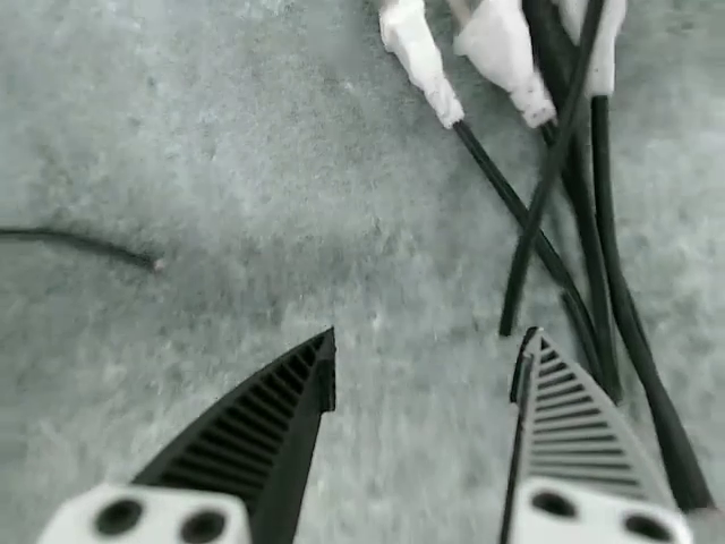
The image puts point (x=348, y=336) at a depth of 17 centimetres.
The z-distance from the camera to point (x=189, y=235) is 18 centimetres.
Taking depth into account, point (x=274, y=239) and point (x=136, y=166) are 6 centimetres apart.
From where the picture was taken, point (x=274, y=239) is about 18 centimetres away.
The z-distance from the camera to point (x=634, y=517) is 7 centimetres.
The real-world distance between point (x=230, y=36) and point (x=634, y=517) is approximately 18 centimetres.
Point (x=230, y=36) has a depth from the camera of 18 centimetres.
